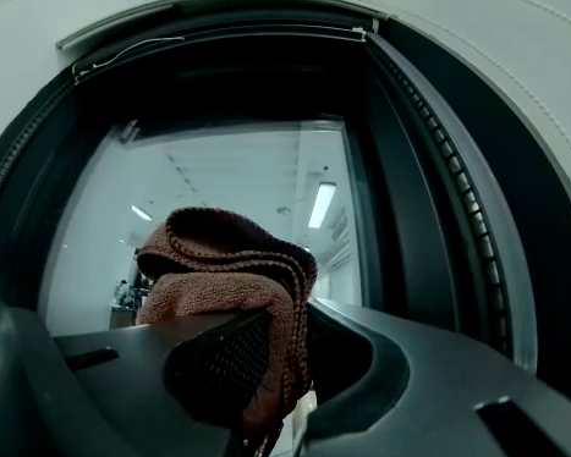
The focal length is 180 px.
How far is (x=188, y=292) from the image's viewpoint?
8.3 centimetres

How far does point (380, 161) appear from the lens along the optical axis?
0.198 metres

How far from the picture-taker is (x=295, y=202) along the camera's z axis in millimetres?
2594

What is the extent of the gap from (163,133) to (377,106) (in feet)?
1.775

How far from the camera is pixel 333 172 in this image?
6.712 ft

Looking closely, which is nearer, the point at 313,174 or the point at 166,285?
the point at 166,285

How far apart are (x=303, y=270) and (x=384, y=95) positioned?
8.68 inches

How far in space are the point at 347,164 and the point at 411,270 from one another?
9.59 inches

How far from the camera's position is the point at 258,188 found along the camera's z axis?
8.015ft

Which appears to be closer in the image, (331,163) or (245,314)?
(245,314)

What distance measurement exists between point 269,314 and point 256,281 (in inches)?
0.78

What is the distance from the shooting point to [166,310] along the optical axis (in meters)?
0.082

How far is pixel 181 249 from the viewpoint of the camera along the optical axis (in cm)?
9.6

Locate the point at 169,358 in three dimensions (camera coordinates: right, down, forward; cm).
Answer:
(-3.5, 4.0, 4.5)

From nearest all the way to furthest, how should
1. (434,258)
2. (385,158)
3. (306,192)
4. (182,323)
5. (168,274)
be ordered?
1. (182,323)
2. (168,274)
3. (434,258)
4. (385,158)
5. (306,192)

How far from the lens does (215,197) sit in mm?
2723

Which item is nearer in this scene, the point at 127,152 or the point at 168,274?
the point at 168,274

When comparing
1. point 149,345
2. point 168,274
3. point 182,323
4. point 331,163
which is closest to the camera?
point 149,345

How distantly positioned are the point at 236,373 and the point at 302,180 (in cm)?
217.0

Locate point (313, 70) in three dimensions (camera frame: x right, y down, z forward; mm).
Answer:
(49, -281, 258)

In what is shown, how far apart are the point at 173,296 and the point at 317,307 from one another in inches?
2.94

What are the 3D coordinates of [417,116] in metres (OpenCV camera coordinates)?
(0.119, -0.099, 0.126)

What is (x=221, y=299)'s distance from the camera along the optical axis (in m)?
0.084
